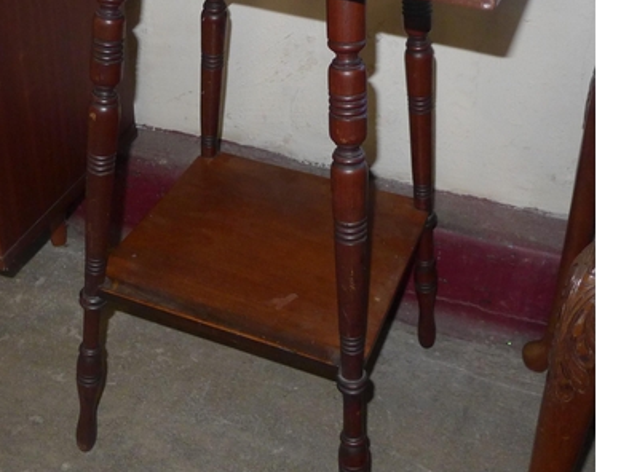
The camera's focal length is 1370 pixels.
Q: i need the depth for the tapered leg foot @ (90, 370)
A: 1.56 meters
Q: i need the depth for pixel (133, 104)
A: 1.96 meters
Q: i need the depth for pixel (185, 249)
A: 1.56 meters
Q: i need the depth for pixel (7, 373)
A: 1.73 meters
